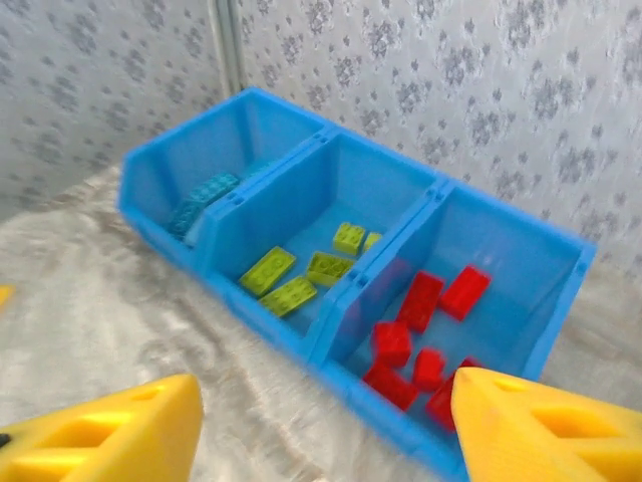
### Is the lime brick at (271, 268) on the right-hand or left-hand side of the red lego at (471, 283) in this picture?
left

### From the camera's view, to reach the studs-up green lego at (288, 296), which way must the red lego at (471, 283) travel horizontally?
left

### Looking at this image, is the red lego at (471, 283) too wide for a gripper whose fingers open to 0.066 m? True or false?
False.

